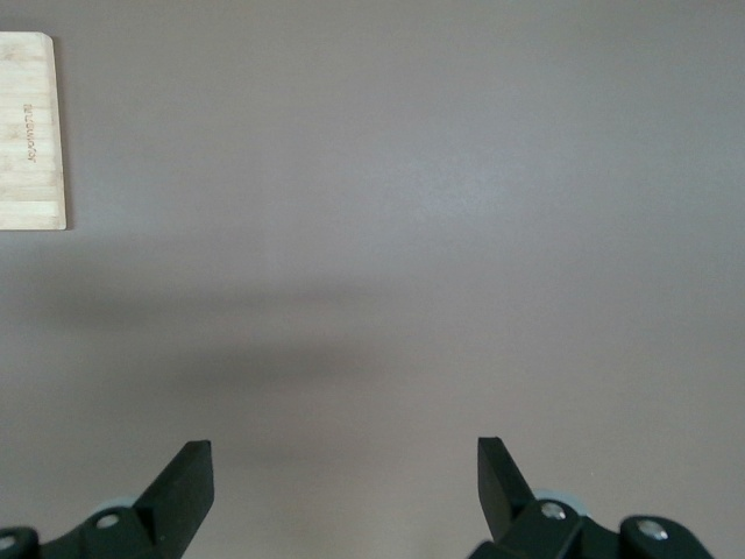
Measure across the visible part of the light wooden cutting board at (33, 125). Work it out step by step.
Real size ≈ 23.8 cm
Edge pixels: (33, 33), (33, 228)
Size in pixels = 228 - 33 = 195 px
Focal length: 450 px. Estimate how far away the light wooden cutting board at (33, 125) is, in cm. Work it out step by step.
Distance from the camera = focal length · real size / size in pixels = 450 · 23.8 / 195 = 54.9 cm
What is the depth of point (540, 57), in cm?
56.0
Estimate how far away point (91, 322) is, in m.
0.597
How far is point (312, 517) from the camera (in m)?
0.627
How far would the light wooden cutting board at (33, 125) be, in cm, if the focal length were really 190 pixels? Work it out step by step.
Distance from the camera = focal length · real size / size in pixels = 190 · 23.8 / 195 = 23.2 cm
